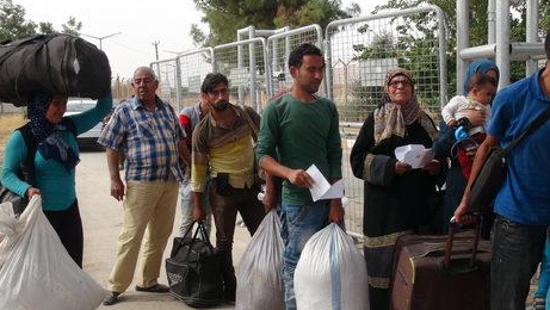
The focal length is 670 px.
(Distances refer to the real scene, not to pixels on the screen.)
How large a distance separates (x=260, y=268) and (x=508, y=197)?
167 cm

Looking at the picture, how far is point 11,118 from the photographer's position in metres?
43.0

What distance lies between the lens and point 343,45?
567 centimetres

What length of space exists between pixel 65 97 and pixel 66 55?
0.31 meters

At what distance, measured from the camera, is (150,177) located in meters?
5.04

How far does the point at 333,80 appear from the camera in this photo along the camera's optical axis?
5.95 metres

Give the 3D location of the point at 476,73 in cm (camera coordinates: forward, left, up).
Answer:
(397, -120, 48)

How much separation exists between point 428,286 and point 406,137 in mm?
898

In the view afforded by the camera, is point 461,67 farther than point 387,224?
Yes

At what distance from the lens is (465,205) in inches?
128

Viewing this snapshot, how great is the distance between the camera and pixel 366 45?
5.41 m

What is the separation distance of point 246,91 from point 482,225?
444 centimetres

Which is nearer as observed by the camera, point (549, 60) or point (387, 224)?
point (549, 60)

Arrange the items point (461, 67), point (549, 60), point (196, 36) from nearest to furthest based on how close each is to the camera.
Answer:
point (549, 60) < point (461, 67) < point (196, 36)

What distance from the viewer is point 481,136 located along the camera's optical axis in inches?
147

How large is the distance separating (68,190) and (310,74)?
1700 millimetres

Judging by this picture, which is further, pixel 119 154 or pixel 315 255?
pixel 119 154

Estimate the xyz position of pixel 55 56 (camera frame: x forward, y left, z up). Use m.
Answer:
(3.85, 1.27, 0.57)

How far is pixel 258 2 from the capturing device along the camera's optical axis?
91.4 feet

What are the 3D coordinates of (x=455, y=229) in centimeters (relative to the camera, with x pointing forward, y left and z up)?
(340, -91, -38)

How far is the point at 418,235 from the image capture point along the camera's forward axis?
12.4 ft

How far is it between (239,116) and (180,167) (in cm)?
80

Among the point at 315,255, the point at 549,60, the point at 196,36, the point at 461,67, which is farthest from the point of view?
the point at 196,36
